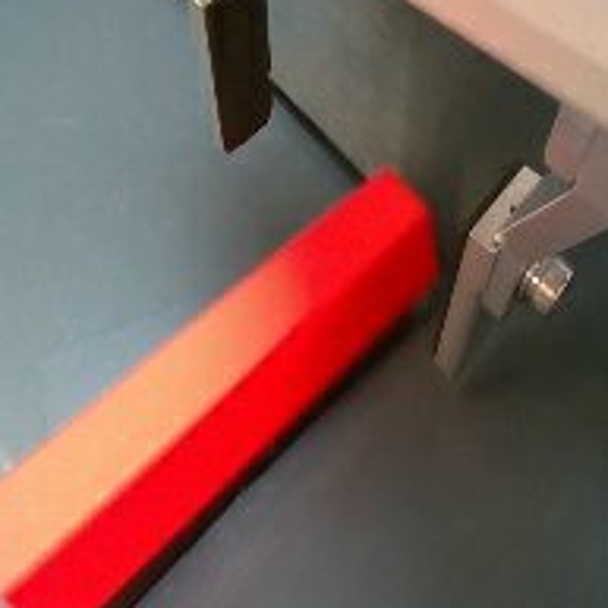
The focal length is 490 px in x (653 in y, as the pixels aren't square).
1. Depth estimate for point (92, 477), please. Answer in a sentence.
Along the camera's viewing axis, point (92, 477) is 12.8 centimeters out.
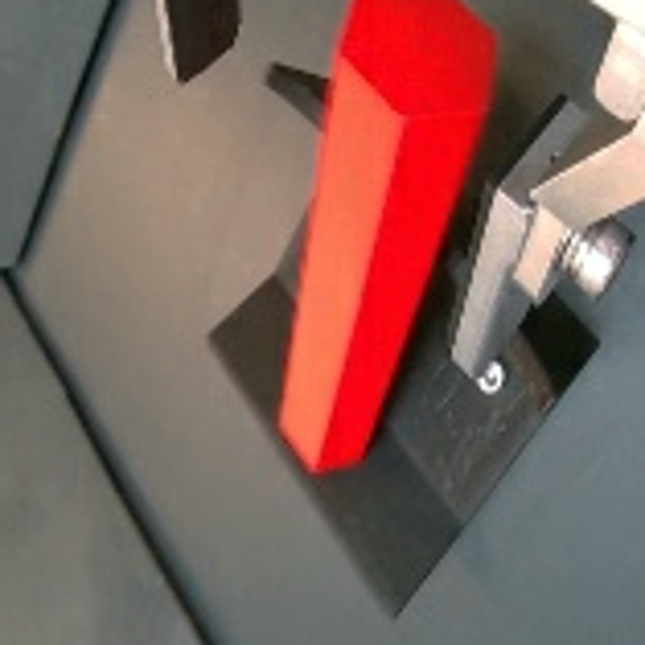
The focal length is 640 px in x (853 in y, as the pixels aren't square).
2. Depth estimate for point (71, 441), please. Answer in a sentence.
Along the camera's viewing axis, point (71, 441) is 38.1 centimeters out.
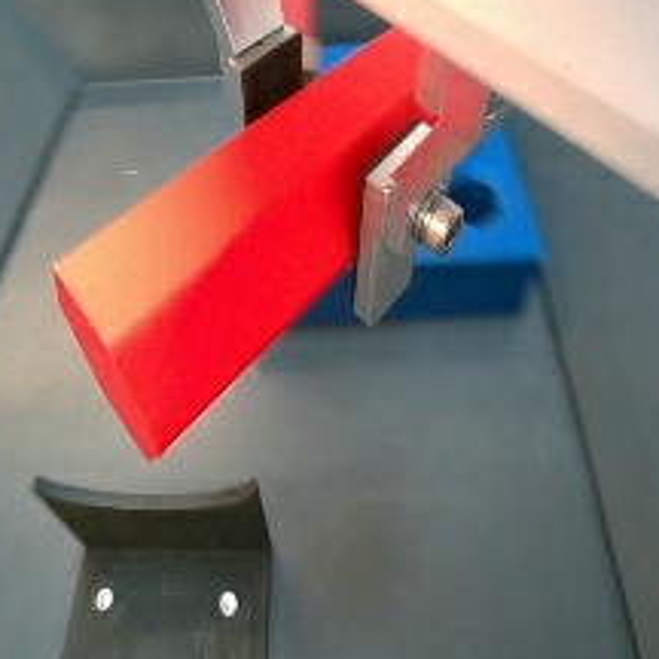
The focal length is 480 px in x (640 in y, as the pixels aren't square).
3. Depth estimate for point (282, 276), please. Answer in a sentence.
Along the camera's viewing axis, point (282, 276) is 11.9 centimeters out.
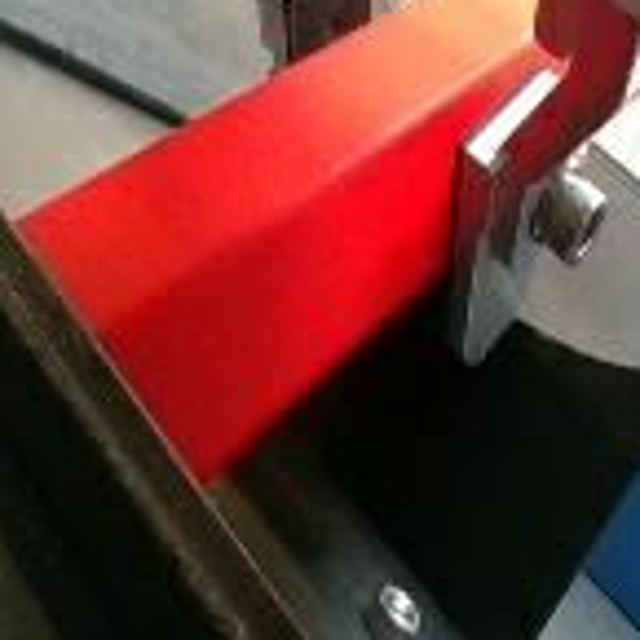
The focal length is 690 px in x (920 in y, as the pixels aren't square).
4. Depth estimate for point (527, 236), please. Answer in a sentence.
Along the camera's viewing axis, point (527, 236) is 11.8 centimeters out.
